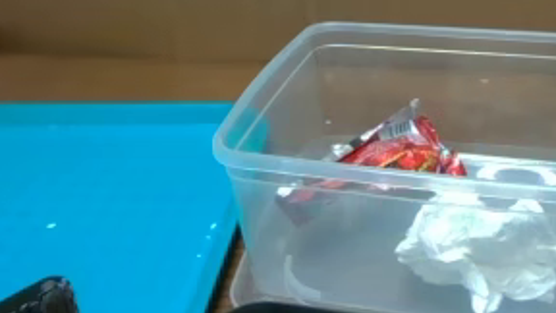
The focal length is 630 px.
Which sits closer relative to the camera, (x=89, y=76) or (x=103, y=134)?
(x=103, y=134)

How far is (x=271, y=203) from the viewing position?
12.46 inches

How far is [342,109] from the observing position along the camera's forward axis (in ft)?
1.515

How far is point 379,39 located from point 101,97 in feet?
1.004

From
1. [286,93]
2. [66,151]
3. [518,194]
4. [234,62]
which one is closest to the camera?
[518,194]

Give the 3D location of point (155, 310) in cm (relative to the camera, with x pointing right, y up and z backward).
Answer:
(-6.4, -8.2, -36.5)

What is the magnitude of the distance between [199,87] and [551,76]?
0.339m

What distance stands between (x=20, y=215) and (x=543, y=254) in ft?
1.129

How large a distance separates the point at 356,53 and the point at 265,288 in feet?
0.578

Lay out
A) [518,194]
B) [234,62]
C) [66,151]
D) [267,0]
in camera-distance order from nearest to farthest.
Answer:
[518,194], [66,151], [267,0], [234,62]

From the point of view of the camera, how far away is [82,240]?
1.407ft

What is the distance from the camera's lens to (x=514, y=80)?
416mm

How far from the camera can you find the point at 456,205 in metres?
0.279

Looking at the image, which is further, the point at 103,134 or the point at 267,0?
the point at 267,0

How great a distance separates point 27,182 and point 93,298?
154 millimetres

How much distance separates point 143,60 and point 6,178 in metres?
0.232

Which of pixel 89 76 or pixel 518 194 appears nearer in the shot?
pixel 518 194

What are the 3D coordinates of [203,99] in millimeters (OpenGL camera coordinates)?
(-67, 54, -599)

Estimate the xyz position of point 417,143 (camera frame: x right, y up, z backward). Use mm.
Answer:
(94, 8, -411)

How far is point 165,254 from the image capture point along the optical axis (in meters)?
0.406

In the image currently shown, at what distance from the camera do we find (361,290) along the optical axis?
13.01 inches

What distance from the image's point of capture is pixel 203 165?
1.611 feet

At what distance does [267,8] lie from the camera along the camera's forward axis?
62.9 centimetres
